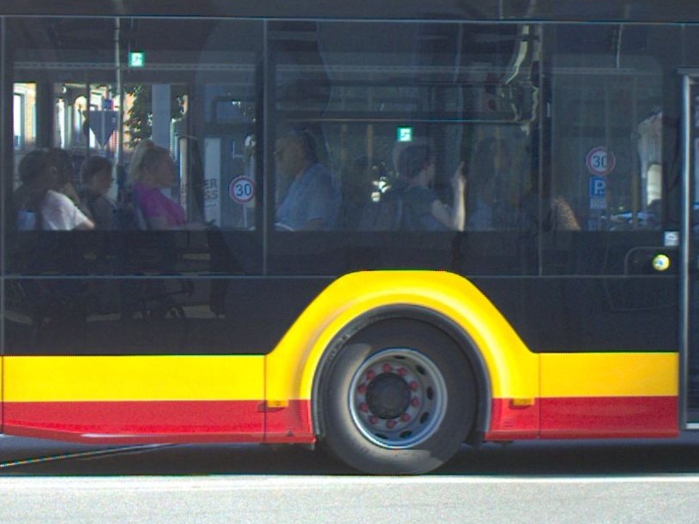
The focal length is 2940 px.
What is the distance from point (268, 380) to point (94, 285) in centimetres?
116

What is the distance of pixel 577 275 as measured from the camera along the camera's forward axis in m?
17.5

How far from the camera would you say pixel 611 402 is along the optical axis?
57.5 ft

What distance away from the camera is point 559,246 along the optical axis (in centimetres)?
1743

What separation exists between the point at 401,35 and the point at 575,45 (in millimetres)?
1051

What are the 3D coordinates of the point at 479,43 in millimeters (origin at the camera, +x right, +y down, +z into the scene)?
(760, -1269, 17236)

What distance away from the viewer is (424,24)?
17.1m

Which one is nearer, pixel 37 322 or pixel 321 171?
pixel 37 322

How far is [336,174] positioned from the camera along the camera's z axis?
763 inches

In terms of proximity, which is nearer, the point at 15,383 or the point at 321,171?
the point at 15,383

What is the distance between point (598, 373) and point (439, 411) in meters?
1.00

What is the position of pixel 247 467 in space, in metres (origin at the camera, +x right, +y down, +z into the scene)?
(-0.62, 1.23, 17.73)

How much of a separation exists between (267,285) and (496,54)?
1931mm

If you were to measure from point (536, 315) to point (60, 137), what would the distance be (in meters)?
3.01

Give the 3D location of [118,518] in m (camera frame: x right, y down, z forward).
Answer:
(-1.16, 1.28, 14.75)

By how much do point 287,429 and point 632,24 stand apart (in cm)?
314

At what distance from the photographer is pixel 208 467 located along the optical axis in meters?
17.8

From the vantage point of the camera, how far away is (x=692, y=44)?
1757 centimetres

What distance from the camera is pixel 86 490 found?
640 inches

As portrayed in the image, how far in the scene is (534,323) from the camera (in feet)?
57.4
